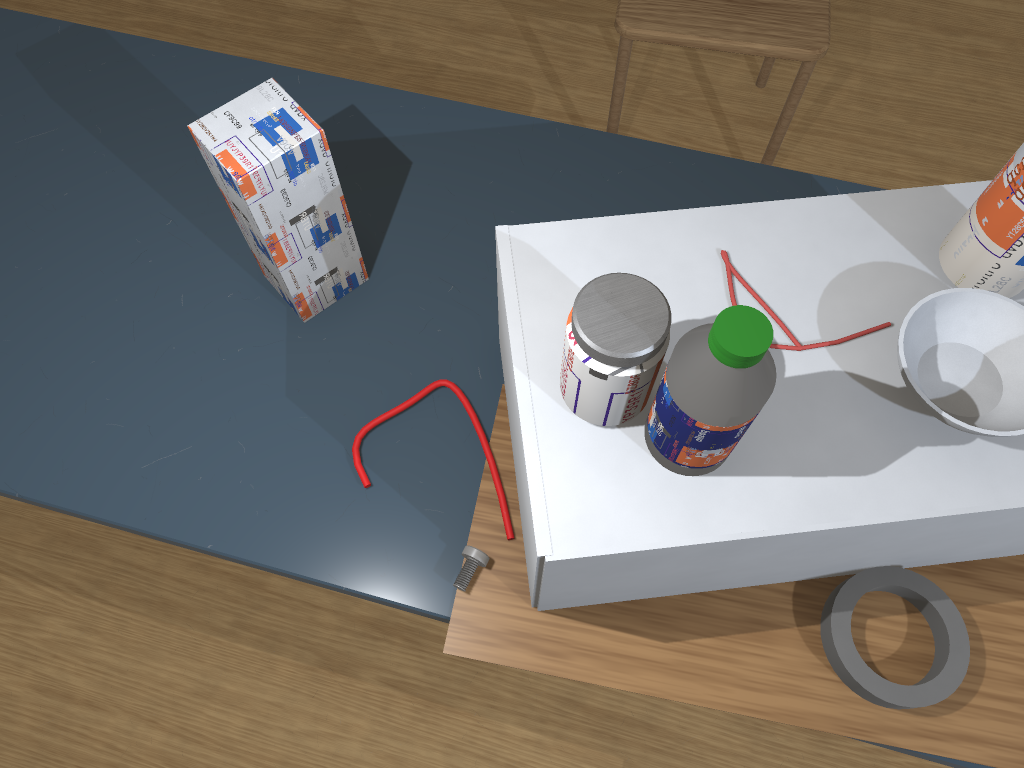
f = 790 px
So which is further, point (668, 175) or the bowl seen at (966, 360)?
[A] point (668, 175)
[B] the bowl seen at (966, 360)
A
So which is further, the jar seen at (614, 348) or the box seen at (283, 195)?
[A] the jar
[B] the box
B
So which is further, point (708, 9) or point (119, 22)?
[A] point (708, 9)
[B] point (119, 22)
B
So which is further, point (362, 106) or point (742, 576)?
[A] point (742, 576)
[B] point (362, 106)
B
